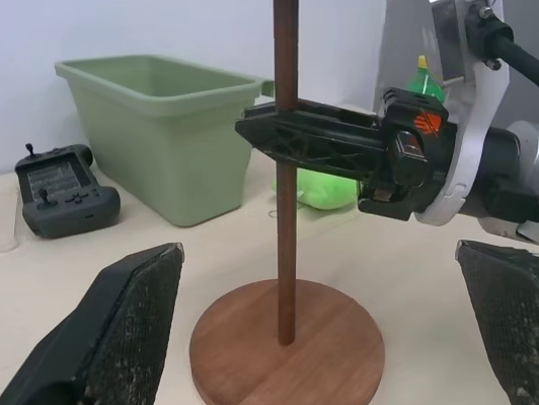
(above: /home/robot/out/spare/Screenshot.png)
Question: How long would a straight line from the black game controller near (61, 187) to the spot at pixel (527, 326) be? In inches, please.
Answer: 19.7 inches

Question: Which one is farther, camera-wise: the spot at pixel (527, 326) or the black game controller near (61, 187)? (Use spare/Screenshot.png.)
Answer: the black game controller near (61, 187)

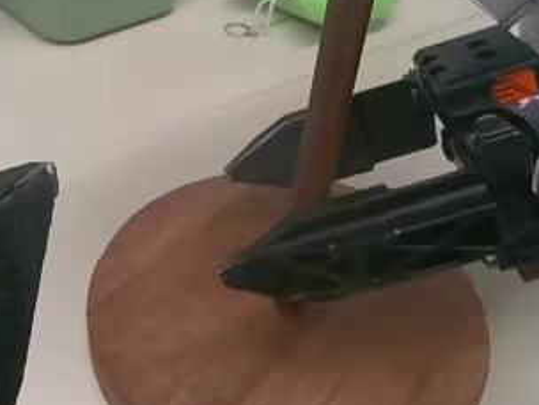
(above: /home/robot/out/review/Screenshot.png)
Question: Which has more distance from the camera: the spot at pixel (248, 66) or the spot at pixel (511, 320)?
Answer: the spot at pixel (248, 66)

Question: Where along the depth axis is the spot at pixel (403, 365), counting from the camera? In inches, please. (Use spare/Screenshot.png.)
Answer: 10.9 inches

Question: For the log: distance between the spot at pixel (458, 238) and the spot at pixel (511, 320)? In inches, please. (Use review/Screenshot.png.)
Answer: 4.0 inches

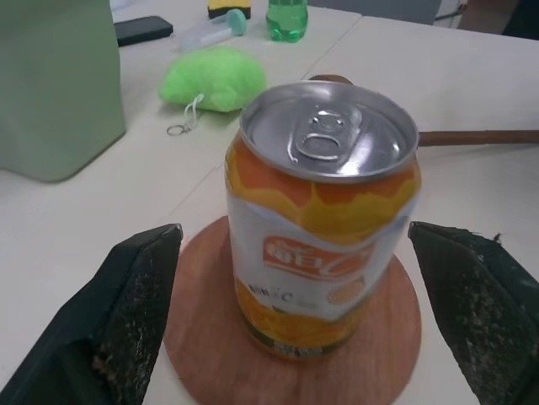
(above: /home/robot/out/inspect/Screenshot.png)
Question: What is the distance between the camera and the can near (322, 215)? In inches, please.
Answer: 3.6 inches

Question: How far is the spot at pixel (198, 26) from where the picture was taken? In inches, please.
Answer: 19.0 inches

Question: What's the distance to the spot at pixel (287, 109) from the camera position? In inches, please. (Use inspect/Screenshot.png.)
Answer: 4.5 inches

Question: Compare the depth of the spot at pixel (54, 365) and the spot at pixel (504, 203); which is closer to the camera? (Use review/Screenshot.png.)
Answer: the spot at pixel (504, 203)

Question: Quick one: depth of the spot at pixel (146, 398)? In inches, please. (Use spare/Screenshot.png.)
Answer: 3.0 inches

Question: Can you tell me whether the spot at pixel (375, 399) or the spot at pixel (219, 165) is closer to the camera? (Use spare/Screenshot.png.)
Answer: the spot at pixel (375, 399)

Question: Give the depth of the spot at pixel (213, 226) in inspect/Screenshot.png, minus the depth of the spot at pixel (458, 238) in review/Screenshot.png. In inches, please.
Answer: 1.5 inches

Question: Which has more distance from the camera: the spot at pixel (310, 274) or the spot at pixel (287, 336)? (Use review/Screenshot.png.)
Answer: the spot at pixel (287, 336)

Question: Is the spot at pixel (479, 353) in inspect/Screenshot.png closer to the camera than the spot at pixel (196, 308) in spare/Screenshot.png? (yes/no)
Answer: yes

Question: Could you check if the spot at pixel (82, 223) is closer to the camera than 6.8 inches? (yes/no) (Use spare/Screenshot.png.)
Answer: no

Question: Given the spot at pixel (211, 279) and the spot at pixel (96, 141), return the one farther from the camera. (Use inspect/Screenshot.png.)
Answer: the spot at pixel (96, 141)

